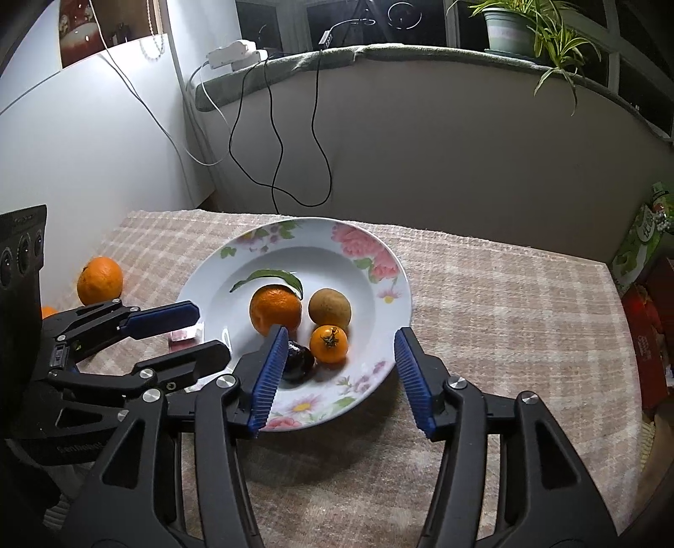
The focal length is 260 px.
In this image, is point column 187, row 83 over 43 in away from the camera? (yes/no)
No
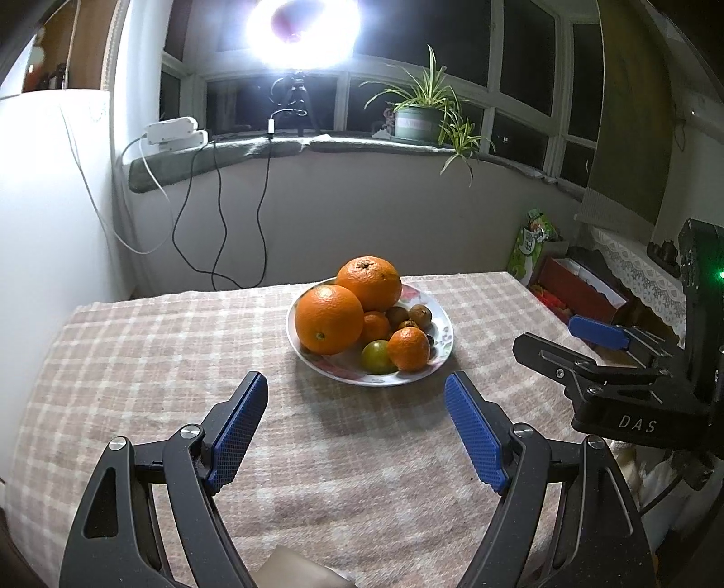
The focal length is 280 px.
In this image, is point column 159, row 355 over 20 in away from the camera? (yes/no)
No
